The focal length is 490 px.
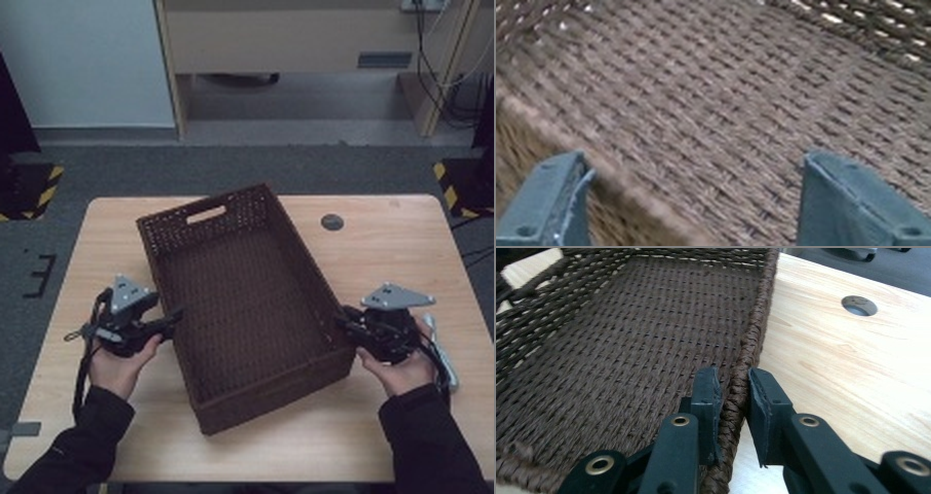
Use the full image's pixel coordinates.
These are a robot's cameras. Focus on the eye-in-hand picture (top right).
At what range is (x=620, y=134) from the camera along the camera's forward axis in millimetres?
262

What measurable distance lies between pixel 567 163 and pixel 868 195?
54 millimetres

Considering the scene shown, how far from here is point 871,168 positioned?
0.856 feet

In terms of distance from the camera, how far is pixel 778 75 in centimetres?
30.6

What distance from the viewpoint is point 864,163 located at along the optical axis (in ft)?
0.86

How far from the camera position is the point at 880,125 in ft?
0.92

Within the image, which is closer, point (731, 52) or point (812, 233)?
point (812, 233)

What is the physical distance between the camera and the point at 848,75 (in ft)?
1.01

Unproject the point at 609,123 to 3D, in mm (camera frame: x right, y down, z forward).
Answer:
(-58, 0, 267)

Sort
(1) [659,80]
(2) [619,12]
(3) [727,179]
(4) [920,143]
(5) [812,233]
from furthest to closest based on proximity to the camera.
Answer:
(2) [619,12], (1) [659,80], (4) [920,143], (3) [727,179], (5) [812,233]

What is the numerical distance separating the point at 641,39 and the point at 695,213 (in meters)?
0.13

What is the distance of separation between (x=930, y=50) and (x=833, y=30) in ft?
0.19

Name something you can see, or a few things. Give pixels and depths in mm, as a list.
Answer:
- basket [751, 84]: 299 mm

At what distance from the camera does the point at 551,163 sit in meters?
0.09

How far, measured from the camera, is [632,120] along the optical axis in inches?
10.63

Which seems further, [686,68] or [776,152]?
[686,68]

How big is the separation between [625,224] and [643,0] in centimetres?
26.3

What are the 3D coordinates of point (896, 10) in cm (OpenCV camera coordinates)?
(10.7, -6.7, 31.8)
